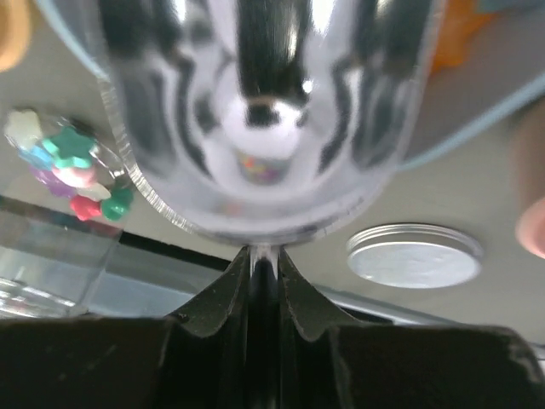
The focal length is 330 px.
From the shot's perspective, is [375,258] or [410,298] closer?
[375,258]

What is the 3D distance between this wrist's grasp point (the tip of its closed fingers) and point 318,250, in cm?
12.3

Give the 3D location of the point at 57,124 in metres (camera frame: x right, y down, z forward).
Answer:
(-0.113, -0.043, 0.173)

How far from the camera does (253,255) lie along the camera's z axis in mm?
125

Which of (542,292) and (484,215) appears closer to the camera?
(484,215)

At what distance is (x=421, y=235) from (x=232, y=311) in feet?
0.52

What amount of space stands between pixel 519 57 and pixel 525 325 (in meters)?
0.34

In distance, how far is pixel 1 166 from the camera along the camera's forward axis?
0.790 feet

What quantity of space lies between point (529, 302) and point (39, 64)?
374mm

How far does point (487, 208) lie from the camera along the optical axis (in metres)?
0.17

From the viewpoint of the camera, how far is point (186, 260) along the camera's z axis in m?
0.35

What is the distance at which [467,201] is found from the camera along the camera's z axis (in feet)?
0.57

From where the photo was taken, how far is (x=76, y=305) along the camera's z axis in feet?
0.54

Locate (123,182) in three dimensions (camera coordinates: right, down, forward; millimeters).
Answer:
(-96, -16, 214)

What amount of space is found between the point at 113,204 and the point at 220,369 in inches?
7.69

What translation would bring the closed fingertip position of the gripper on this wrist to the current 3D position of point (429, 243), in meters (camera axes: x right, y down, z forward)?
(0.098, 0.001, 0.050)

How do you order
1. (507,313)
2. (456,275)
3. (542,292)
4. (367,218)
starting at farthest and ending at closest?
(507,313) → (542,292) → (456,275) → (367,218)

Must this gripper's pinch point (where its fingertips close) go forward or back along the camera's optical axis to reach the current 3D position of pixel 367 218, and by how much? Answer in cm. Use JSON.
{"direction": "forward", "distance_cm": 5.9}

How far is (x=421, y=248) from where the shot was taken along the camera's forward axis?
8.09 inches

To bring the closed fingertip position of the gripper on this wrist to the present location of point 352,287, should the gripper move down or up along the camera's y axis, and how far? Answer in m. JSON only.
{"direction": "down", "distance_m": 0.059}

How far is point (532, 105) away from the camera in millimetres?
117

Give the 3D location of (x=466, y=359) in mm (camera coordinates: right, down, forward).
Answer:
(19, 14, 31)

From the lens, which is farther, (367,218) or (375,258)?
(375,258)

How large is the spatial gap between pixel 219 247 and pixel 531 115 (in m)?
0.24

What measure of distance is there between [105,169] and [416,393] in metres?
0.20

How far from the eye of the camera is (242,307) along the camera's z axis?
0.08 meters

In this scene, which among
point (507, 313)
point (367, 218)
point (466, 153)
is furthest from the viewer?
point (507, 313)
